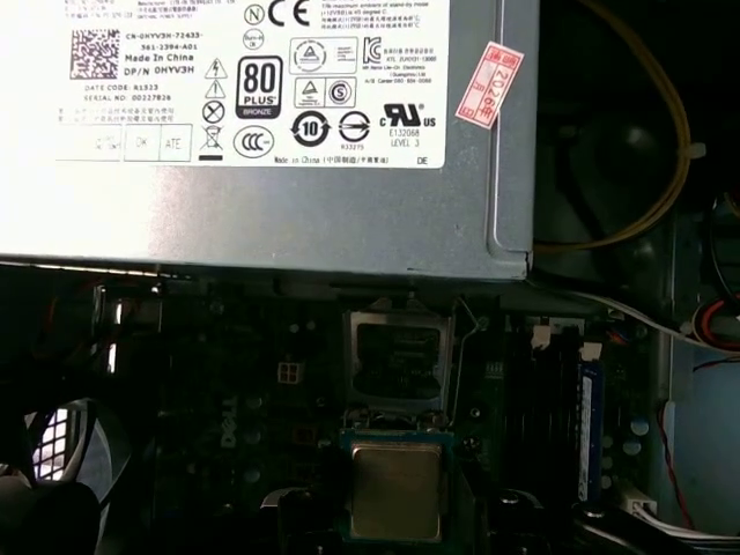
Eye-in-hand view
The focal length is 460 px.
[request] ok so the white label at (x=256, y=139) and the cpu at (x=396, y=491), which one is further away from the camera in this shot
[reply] Of the white label at (x=256, y=139) and the cpu at (x=396, y=491), the more distant from the viewpoint is the cpu.
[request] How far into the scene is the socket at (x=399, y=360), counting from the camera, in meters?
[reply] Along the camera's viewing axis, the socket at (x=399, y=360) is 0.223 meters out.
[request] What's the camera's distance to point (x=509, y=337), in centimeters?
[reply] The depth of point (x=509, y=337) is 21.7 centimeters.
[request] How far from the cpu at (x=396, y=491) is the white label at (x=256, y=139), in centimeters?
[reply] distance from the white label at (x=256, y=139) to the cpu at (x=396, y=491) is roughly 11.5 centimeters
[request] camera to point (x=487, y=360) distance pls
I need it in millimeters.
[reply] Point (x=487, y=360) sits 219 millimeters from the camera.
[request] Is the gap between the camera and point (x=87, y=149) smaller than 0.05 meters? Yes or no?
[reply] No.
